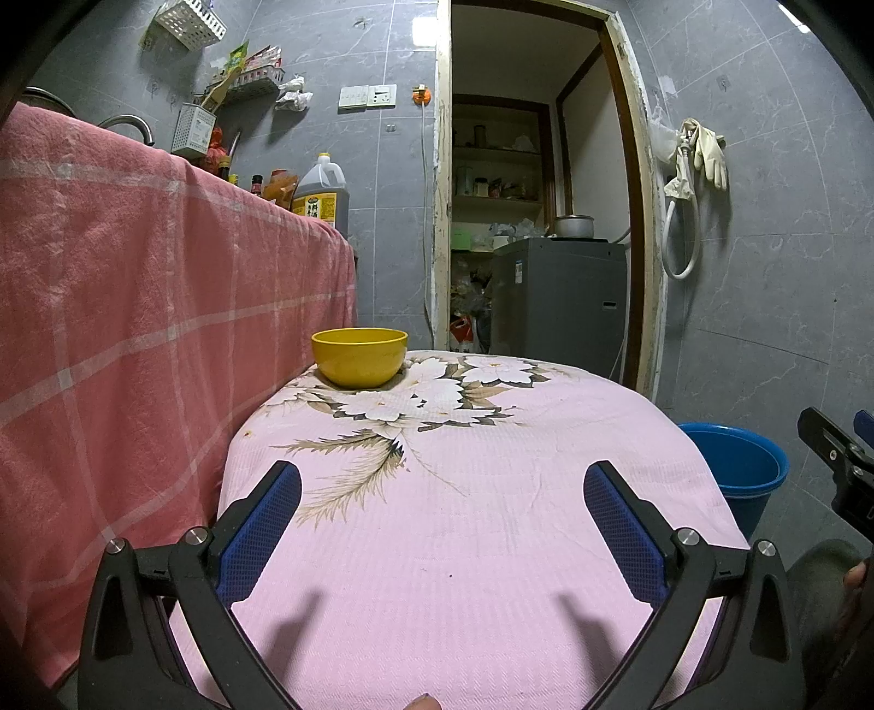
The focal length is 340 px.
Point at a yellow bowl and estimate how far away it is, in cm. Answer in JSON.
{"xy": [359, 358], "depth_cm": 41.2}
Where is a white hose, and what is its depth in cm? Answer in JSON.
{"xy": [696, 228], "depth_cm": 73.7}
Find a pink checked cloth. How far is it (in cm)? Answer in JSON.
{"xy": [162, 299], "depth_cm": 16.6}
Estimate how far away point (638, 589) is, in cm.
6.4
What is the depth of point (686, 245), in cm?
82.8
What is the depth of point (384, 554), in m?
0.154
